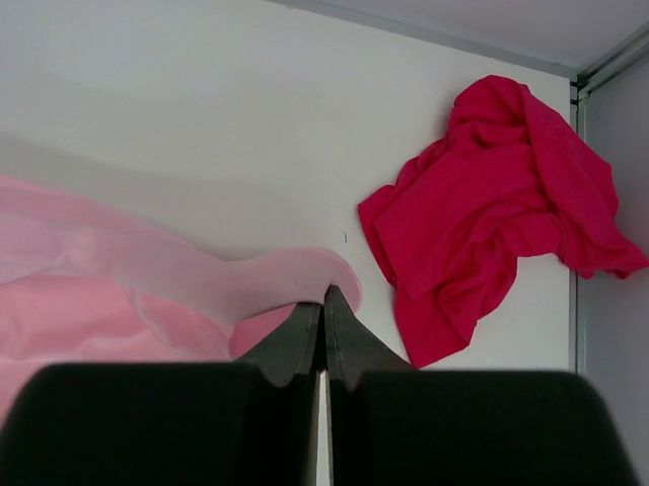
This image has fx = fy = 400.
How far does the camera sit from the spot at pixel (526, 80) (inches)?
22 inches
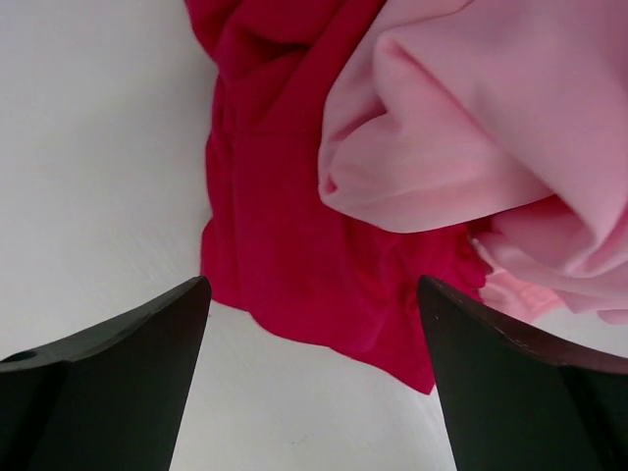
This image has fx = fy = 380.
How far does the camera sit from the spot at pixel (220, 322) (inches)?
11 inches
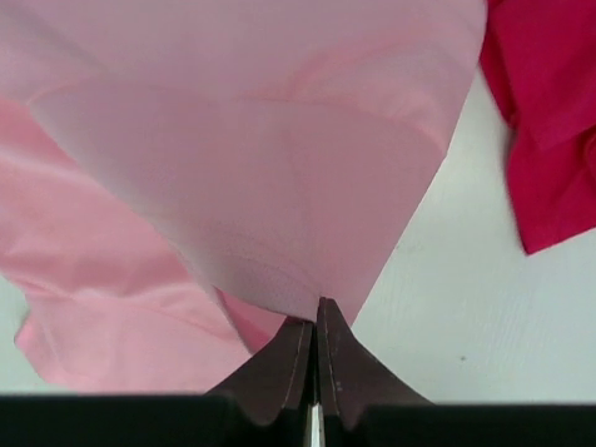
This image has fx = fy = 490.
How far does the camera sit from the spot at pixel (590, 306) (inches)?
15 inches
